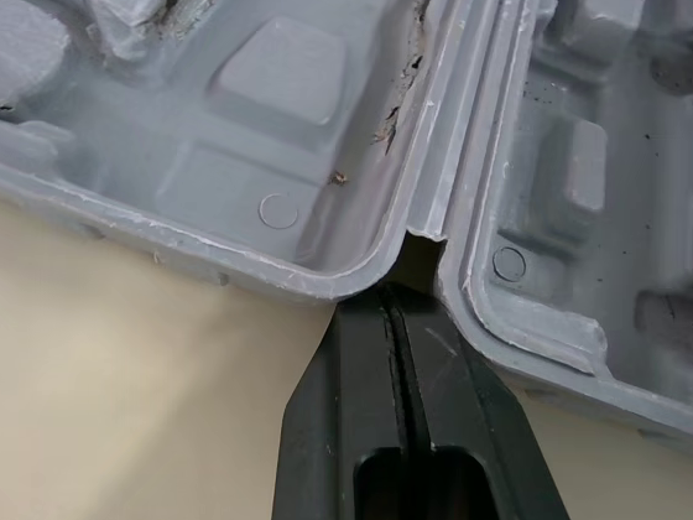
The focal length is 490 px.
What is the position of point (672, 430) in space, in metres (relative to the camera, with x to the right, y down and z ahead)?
(0.052, 0.027, 0.078)

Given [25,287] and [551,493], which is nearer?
[551,493]

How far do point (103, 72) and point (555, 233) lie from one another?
4.17 inches

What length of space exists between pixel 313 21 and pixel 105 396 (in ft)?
0.32

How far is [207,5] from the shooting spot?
11.4cm

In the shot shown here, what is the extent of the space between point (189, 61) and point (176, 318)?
0.196 ft

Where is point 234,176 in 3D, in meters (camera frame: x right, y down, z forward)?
(-0.023, -0.018, 0.102)

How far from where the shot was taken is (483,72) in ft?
0.32

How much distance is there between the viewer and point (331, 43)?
11.6 cm

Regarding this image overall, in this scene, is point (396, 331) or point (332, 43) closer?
point (396, 331)

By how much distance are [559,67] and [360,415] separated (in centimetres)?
11.7

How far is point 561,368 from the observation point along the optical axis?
0.258ft

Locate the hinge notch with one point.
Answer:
(415, 255)

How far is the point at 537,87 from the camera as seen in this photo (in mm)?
129

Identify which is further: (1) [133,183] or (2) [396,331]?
(1) [133,183]

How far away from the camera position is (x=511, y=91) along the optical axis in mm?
95

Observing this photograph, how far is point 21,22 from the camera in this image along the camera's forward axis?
0.311 ft

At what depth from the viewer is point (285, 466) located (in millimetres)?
57
